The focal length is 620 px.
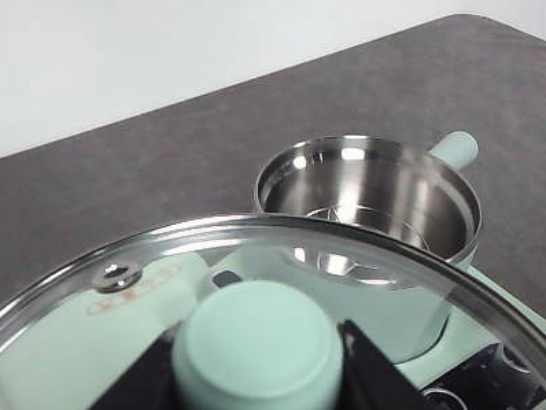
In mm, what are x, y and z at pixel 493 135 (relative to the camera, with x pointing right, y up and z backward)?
(272, 87, -778)

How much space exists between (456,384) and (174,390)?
0.352 metres

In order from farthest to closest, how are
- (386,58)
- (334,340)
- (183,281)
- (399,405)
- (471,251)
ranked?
(386,58)
(471,251)
(183,281)
(334,340)
(399,405)

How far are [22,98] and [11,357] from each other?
0.596 m

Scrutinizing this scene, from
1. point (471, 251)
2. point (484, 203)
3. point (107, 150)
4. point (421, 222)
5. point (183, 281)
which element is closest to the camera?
point (183, 281)

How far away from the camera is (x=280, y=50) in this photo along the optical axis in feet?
2.898

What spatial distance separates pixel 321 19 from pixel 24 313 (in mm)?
809

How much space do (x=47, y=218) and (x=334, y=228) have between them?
501 millimetres

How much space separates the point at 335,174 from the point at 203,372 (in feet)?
1.310

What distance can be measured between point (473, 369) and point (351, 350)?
350mm

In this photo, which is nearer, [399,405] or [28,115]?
[399,405]

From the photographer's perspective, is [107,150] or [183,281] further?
[107,150]

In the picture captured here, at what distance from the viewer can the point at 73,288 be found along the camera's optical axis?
17.1 cm

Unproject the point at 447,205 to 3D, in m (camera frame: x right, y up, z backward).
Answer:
(0.126, 0.000, -0.454)

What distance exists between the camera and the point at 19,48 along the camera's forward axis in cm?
65.8

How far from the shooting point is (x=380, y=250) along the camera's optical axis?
7.26 inches

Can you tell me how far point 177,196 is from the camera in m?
0.657

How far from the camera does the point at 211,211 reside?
64.0 cm

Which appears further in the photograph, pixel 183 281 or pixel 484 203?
pixel 484 203

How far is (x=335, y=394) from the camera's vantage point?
0.099 m

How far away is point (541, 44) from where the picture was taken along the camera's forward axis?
3.255 feet

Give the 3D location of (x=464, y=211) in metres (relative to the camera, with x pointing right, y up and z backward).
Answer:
(0.132, -0.005, -0.435)

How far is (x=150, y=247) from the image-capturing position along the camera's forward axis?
18.2 cm
